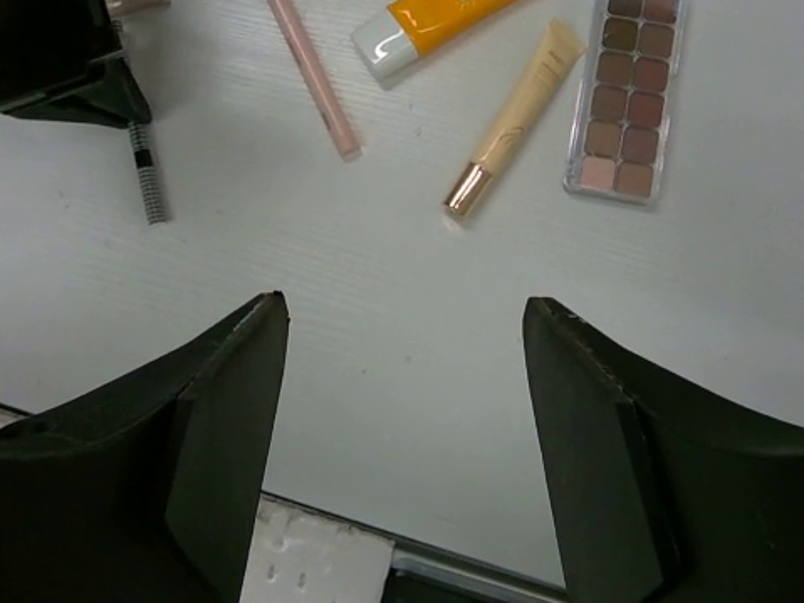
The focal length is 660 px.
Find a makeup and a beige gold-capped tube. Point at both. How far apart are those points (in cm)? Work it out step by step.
Makeup: pixel (640, 17), depth ≈ 38.1 cm
Beige gold-capped tube: pixel (559, 51), depth ≈ 37.4 cm
Difference in the image plane ≈ 5.3 cm
Depth difference = 38.1 - 37.4 = 0.7 cm
Total distance = √(difference in the image plane² + depth difference²) = √(5.3² + 0.7²) = 5.3 cm
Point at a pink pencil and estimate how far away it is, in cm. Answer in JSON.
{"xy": [282, 9], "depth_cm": 39.5}
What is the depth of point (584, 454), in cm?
9.5
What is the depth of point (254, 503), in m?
0.121
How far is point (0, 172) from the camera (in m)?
0.401
